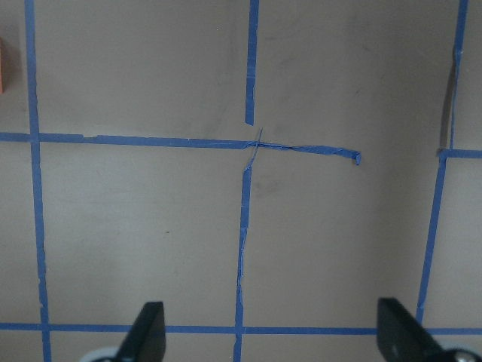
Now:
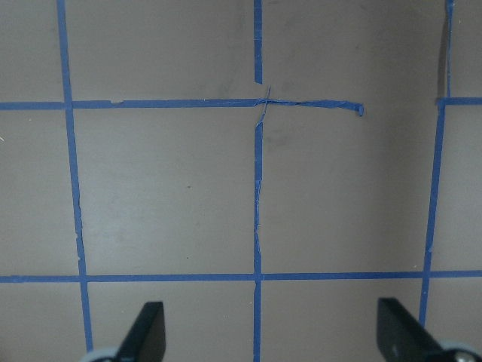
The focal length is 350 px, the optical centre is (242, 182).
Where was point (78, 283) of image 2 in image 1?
[40, 332]
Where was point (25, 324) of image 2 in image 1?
out of view
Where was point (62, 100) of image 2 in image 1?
[28, 132]
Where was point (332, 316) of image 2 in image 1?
out of view
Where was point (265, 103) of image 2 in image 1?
[255, 146]
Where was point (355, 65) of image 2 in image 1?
[355, 110]
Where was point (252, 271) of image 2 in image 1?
[233, 324]
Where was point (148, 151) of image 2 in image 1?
[124, 192]
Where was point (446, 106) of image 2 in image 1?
[448, 158]
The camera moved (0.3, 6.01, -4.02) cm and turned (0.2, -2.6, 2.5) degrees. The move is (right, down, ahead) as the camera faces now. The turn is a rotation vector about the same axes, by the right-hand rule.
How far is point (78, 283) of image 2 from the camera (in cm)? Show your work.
Same point in image 1: (40, 332)
Lens distortion: small
Without the rotation = (40, 332) rotated by (-0.2, 2.6, -2.5) degrees = (67, 338)
Disparity in y = 338 - 283 = 55 px
Pixels from centre = 338 - 182 = 156 px
Depth = (focal length × move down - pixels from centre × move ahead) / disparity = (350 × 6.01 - 156 × (-4.02)) / 55 = (2103.5 - (-627.12)) / 55 = 2730.62 / 55 = 49.6 cm
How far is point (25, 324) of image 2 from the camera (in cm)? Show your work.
Same point in image 1: out of view, so can't triangulate
Depth ≈ 50.6 cm
